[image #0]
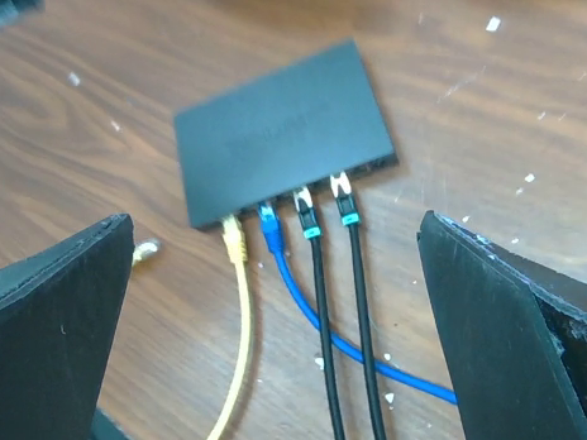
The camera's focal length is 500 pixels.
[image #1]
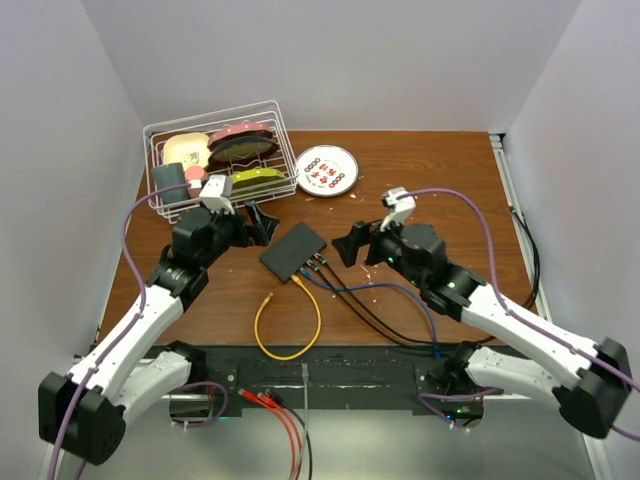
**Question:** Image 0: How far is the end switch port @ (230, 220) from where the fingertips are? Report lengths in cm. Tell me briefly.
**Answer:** From the end effector fingertips to the end switch port @ (230, 220) it is 22.3 centimetres.

